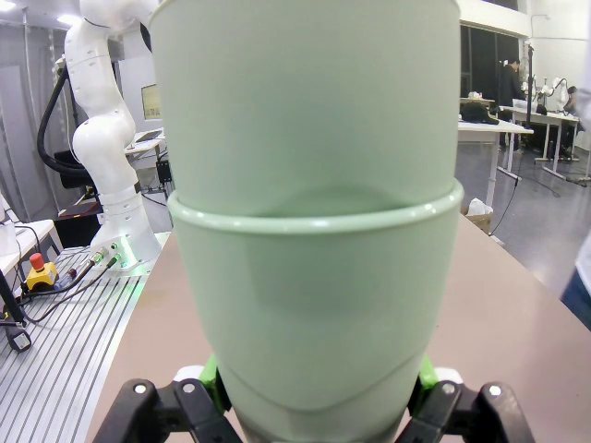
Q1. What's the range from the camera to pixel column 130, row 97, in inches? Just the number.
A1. 122.7

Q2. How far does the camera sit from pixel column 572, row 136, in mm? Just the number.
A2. 3792

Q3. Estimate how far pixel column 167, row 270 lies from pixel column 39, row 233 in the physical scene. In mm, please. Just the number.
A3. 660

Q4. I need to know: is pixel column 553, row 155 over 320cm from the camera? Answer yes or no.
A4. yes

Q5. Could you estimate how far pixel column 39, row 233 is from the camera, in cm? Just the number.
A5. 82.1

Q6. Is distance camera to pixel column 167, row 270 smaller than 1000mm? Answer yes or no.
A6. yes

